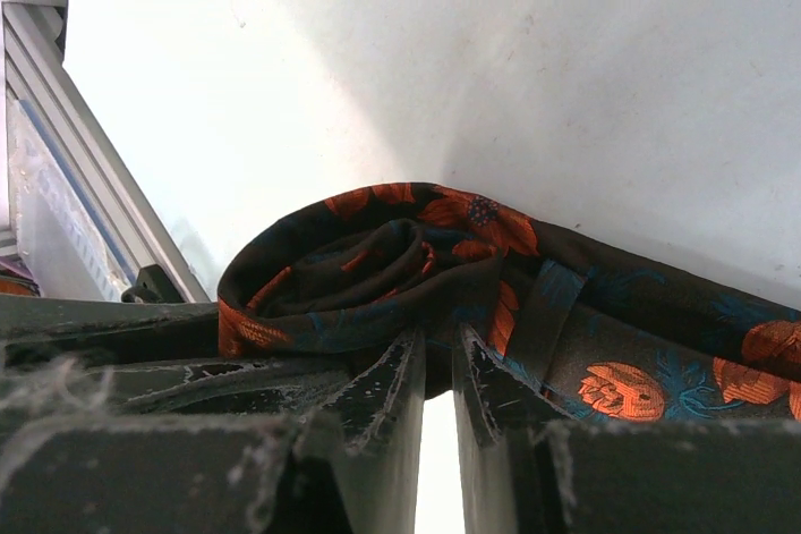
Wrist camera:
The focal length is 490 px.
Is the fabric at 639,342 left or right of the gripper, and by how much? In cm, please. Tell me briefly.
Should be 5.2 centimetres to the right.
